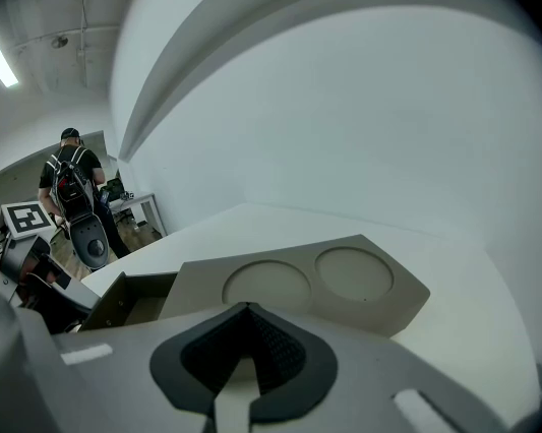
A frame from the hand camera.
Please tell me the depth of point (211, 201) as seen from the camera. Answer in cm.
The camera is 77.5 centimetres from point (211, 201).
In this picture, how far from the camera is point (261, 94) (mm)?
The depth is 415 millimetres.
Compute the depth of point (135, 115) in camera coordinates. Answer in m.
I'd estimate 0.816 metres.
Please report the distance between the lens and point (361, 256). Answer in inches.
About 6.0 inches.
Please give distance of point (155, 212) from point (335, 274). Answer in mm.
Looks like 2004 millimetres.
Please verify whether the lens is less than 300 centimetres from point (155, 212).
yes
